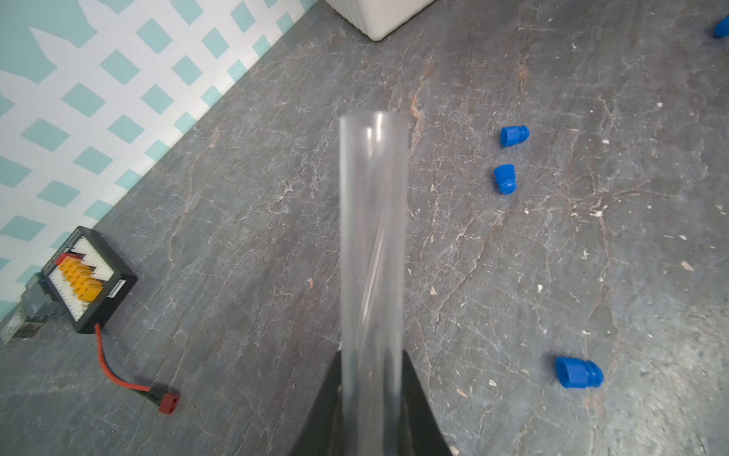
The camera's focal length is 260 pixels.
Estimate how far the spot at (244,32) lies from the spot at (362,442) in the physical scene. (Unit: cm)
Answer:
around 54.5 centimetres
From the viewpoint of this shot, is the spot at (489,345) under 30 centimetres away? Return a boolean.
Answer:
true
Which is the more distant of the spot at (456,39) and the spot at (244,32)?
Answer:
the spot at (244,32)
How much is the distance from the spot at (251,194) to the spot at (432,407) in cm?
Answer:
around 27.0 centimetres
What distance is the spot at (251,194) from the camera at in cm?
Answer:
around 31.0 centimetres
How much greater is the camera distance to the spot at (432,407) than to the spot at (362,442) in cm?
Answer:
around 11.3 centimetres
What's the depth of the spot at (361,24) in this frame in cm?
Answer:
around 33.6 centimetres
